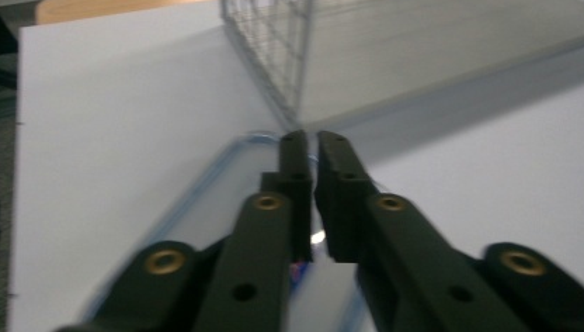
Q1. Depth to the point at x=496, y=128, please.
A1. around 24.6 cm

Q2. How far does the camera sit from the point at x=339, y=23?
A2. around 28.9 cm

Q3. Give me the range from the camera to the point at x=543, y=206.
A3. around 20.7 cm

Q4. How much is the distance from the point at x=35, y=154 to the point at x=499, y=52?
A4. around 38.4 cm

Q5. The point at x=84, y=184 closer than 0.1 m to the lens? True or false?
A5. false

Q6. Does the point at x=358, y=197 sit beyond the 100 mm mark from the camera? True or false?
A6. false

